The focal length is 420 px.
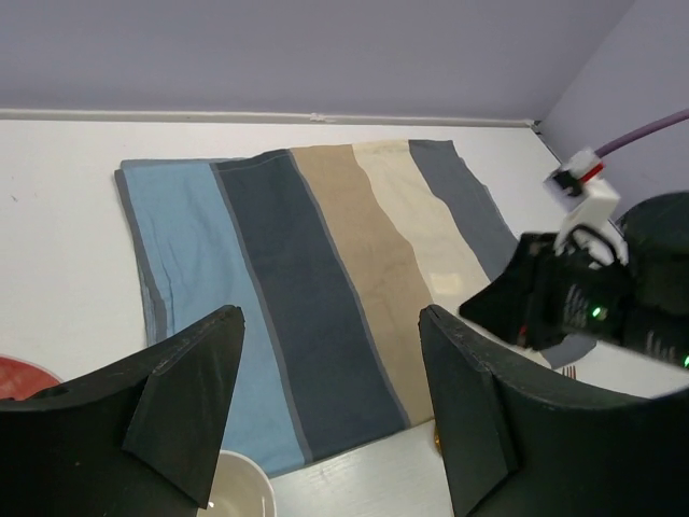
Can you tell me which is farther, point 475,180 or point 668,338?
point 475,180

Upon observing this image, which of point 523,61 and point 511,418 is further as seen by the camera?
point 523,61

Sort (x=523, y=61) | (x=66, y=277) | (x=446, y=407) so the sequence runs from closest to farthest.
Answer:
(x=446, y=407) → (x=66, y=277) → (x=523, y=61)

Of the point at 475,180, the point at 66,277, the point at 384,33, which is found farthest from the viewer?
the point at 475,180

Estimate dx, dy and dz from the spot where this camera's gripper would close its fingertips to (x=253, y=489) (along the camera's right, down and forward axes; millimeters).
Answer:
(-61, 144, 149)

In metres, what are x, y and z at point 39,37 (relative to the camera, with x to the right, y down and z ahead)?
(-0.365, -0.269, 0.494)

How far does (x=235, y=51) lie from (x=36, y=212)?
0.333 metres

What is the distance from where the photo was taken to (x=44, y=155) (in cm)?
51.1

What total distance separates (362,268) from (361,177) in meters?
0.170

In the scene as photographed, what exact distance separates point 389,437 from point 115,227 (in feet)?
1.252

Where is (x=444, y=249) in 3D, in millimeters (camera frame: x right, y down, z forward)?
(140, -22, 610)

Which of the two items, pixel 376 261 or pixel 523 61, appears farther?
pixel 523 61

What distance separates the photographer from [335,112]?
0.744 metres

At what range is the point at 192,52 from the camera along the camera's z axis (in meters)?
0.571

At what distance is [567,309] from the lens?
1.023 ft

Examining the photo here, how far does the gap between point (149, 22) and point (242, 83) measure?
5.81 inches

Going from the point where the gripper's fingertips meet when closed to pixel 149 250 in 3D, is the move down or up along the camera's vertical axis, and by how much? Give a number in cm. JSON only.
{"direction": "up", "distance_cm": 3.2}

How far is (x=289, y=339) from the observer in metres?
0.451

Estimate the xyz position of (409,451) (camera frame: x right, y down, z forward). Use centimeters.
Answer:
(6.3, 19.0, 42.5)

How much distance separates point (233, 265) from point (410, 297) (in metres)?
0.222

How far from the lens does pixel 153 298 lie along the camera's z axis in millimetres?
438

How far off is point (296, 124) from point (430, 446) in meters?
0.522

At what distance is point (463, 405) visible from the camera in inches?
3.77

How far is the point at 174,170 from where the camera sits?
548mm

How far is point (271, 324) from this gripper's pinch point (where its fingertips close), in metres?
0.318

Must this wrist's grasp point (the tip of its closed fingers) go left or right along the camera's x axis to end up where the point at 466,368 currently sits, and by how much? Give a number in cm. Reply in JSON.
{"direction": "right", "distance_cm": 3.2}

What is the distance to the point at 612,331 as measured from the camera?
292 mm
